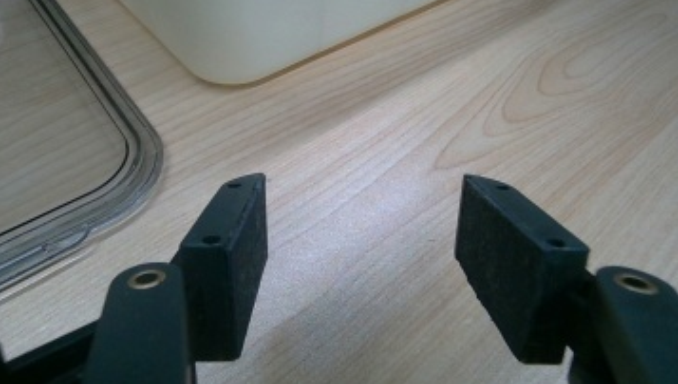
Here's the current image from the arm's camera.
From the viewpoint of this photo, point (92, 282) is 12 centimeters away.
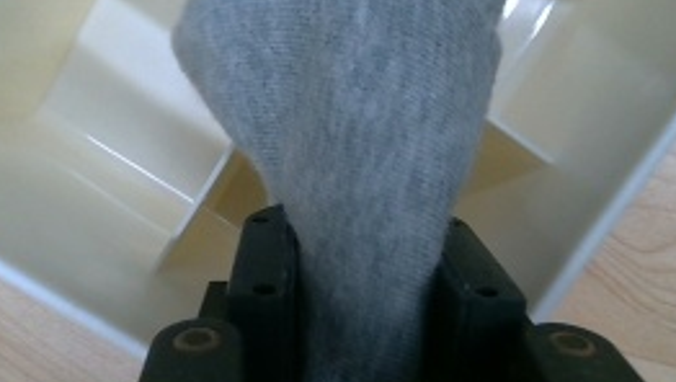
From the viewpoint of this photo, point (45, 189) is 12 centimeters away.
